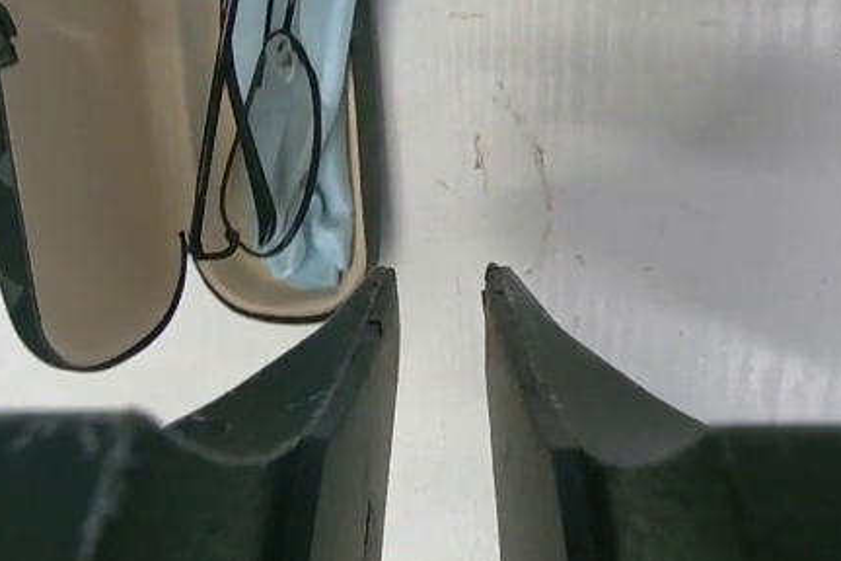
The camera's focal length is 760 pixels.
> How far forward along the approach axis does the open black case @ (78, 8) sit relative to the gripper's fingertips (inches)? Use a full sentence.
For the fingertips to be even with the open black case @ (78, 8), the arm must advance 2.6 inches.
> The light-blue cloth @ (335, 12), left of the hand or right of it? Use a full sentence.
With the gripper as reference, the light-blue cloth @ (335, 12) sits to the left.
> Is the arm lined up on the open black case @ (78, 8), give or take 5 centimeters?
no
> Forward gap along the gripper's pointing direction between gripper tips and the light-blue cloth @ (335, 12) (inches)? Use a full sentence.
Along the tool axis, the light-blue cloth @ (335, 12) sits beyond the tool tip by 2.9 inches.
